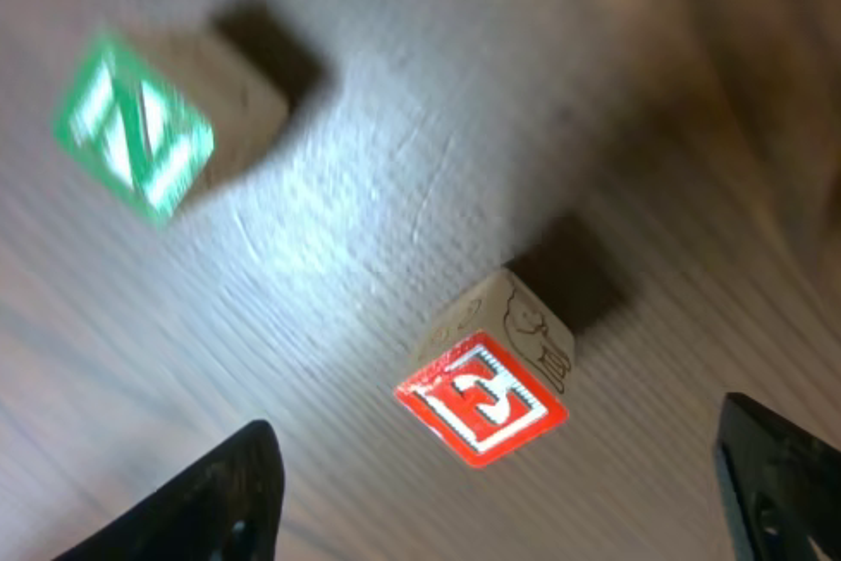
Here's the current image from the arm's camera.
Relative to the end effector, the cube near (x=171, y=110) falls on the left.
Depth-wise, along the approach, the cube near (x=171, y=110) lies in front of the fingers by 4.2 cm.
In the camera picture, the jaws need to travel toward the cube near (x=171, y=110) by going up.
